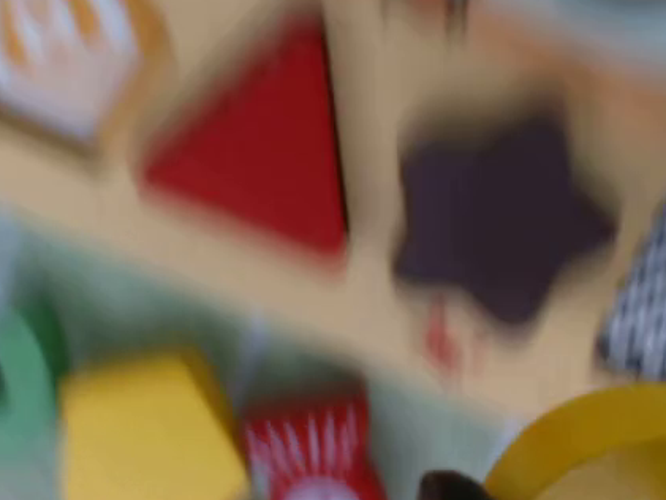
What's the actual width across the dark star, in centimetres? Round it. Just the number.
3
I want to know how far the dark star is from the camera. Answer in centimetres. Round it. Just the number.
16
